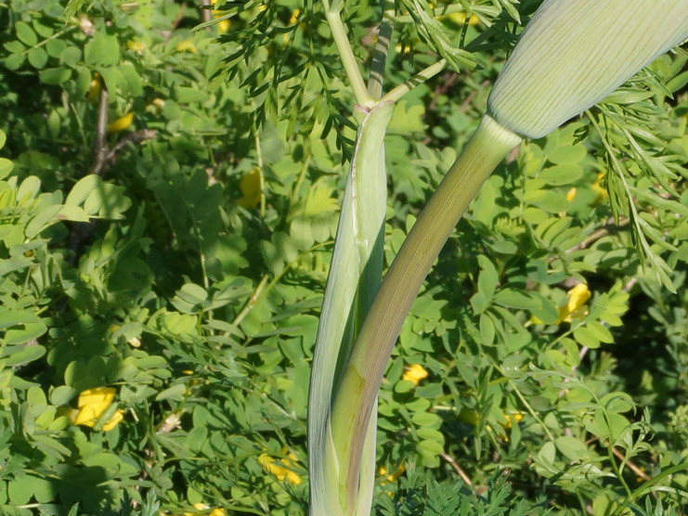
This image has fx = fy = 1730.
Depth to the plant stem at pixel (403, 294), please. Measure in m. The depth is 0.475 m.
